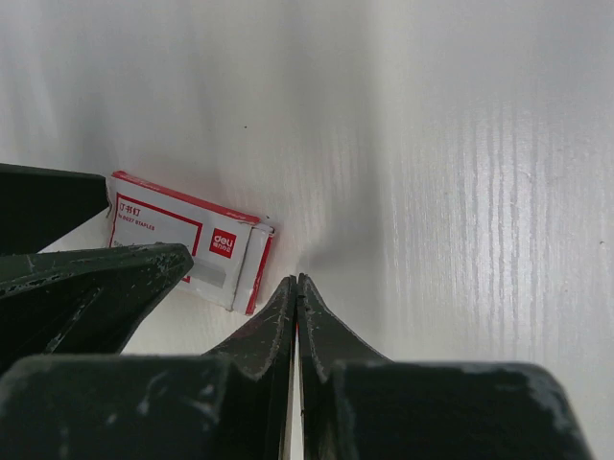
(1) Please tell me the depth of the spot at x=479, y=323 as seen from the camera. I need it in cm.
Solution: 14.3
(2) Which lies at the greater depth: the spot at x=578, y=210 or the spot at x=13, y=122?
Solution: spot at x=13, y=122
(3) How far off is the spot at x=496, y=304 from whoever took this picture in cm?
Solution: 14.0
